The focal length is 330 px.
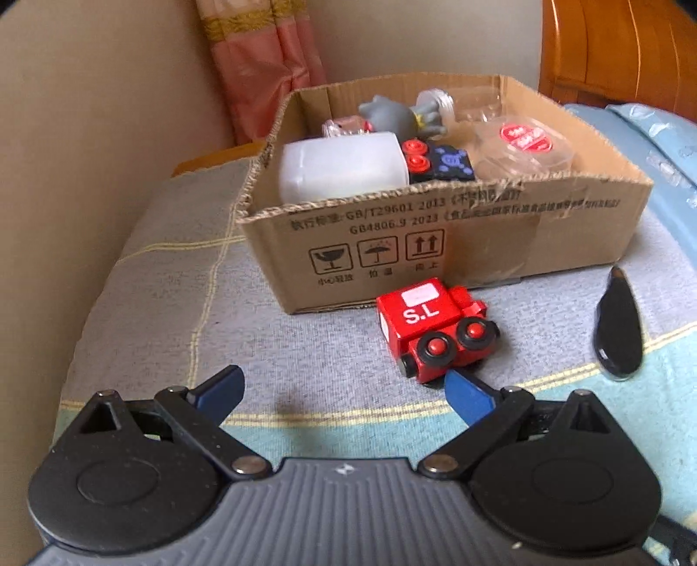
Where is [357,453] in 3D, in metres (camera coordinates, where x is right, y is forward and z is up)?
(0.006, 0.144, -0.078)

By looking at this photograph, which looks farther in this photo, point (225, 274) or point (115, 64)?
point (115, 64)

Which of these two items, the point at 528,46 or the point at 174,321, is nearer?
the point at 174,321

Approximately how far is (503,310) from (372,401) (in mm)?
97

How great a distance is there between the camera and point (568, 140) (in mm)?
209

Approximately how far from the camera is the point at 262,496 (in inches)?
1.88

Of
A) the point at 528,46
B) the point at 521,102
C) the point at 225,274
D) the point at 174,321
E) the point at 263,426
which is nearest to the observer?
the point at 263,426

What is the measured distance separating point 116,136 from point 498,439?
49.2 cm

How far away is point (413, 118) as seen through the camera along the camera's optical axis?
0.254m

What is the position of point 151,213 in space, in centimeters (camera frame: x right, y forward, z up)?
(-21.8, 31.1, 8.9)

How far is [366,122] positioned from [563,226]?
0.615 ft

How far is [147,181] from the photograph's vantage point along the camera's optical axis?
1.303 feet

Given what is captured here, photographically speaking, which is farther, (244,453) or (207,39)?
(207,39)

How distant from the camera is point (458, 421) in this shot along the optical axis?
0.147 meters

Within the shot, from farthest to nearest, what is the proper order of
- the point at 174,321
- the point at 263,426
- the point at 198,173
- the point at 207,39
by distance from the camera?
1. the point at 207,39
2. the point at 198,173
3. the point at 174,321
4. the point at 263,426

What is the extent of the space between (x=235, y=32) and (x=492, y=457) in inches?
29.10

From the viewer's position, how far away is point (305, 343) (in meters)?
0.187

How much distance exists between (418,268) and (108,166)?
0.396 m

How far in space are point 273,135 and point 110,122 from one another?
11.46 inches

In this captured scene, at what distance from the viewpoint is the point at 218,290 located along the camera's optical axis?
0.224 meters

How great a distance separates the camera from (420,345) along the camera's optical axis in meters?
0.145

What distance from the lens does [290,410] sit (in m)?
0.163

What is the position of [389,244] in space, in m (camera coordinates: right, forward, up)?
(0.022, 0.159, 0.024)
